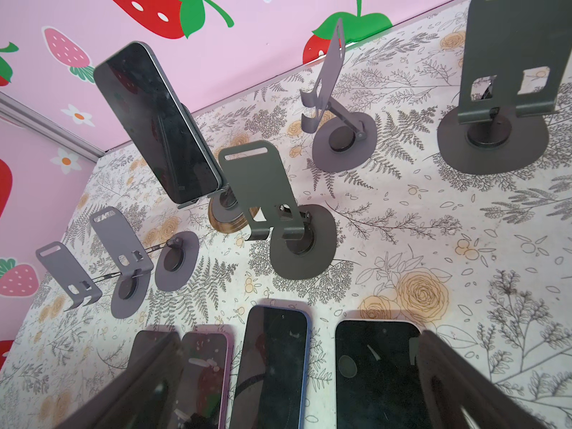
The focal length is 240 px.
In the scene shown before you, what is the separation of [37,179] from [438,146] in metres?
0.85

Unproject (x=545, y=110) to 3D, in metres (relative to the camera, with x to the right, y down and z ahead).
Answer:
(0.187, -0.070, 0.160)

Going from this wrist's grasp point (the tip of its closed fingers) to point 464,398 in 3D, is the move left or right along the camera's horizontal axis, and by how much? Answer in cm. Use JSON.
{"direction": "right", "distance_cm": 4.6}

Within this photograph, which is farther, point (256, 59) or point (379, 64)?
point (256, 59)

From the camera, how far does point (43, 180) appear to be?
627mm

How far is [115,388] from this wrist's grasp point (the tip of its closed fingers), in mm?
57

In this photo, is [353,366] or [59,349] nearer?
[353,366]

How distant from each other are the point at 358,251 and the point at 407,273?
0.155ft

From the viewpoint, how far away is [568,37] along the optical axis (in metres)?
0.14

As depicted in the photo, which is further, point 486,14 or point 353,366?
point 353,366

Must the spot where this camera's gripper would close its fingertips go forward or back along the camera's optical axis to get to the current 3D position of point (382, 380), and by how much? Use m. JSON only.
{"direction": "forward", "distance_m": 0.088}

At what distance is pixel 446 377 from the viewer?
0.242 ft

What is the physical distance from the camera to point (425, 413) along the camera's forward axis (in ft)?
0.54

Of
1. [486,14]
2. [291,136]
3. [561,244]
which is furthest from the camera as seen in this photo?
[291,136]

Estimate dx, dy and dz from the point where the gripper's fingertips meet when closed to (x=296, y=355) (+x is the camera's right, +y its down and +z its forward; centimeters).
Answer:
(0.6, 7.1, 12.5)

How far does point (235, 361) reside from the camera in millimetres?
258

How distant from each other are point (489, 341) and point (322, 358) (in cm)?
13.0

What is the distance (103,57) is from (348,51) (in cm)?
45.3

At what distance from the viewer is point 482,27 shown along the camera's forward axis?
14.7 centimetres

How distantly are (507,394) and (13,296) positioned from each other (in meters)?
0.84

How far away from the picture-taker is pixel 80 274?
323mm

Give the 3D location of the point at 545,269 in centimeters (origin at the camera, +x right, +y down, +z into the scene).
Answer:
(18.9, 3.7, 16.5)

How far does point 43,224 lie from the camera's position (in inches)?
24.30

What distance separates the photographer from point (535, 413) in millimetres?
144

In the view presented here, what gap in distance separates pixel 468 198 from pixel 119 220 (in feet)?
1.18

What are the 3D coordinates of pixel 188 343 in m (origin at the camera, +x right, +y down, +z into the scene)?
(-0.109, 0.137, 0.283)

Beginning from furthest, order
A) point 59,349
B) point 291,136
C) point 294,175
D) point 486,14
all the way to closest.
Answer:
1. point 59,349
2. point 291,136
3. point 294,175
4. point 486,14
